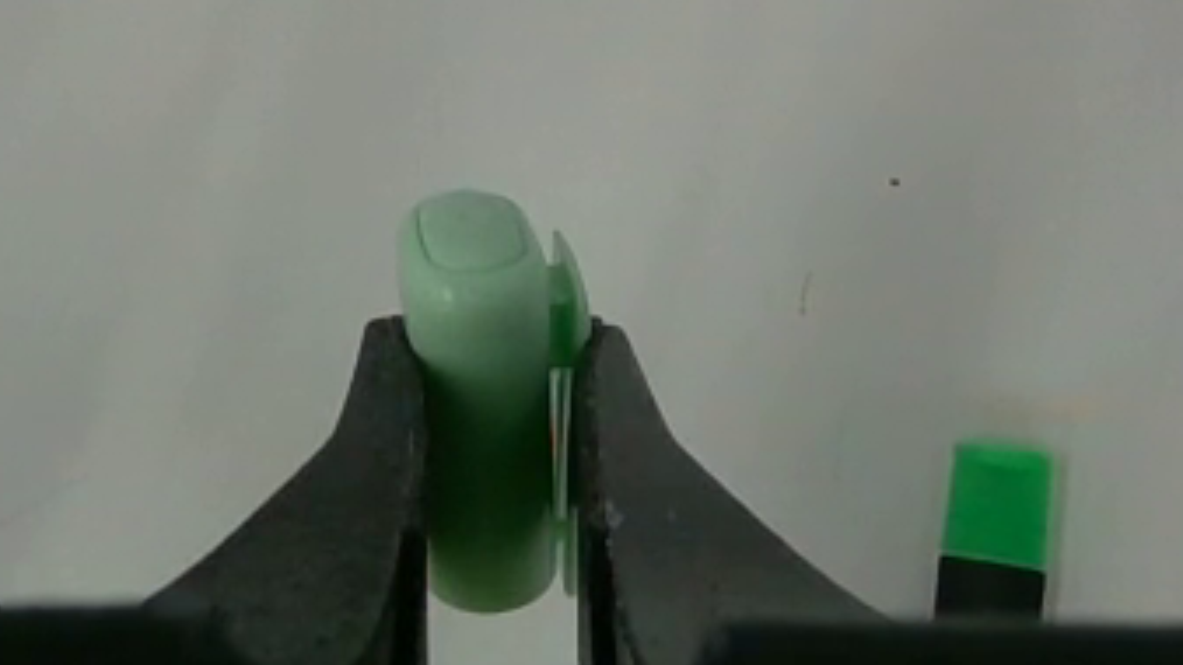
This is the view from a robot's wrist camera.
<question>Is the small green plastic cap located at (999, 484) less than 6 centimetres wide? Write 1 for yes and 0 for no.</question>
<answer>1</answer>
<question>In this image, would the small green plastic cap located at (999, 484) be right or left of the pale mint green pen cap located at (491, 313)?</question>
<answer>Right.</answer>
<question>The pale mint green pen cap located at (491, 313) doesn't move, so does the small green plastic cap located at (999, 484) have to travel farther from the camera or closer to the camera to get to it?</question>
<answer>Closer.</answer>
<question>To drag the small green plastic cap located at (999, 484) across to the pale mint green pen cap located at (491, 313), does it go up or down in the image?</question>
<answer>Up.</answer>
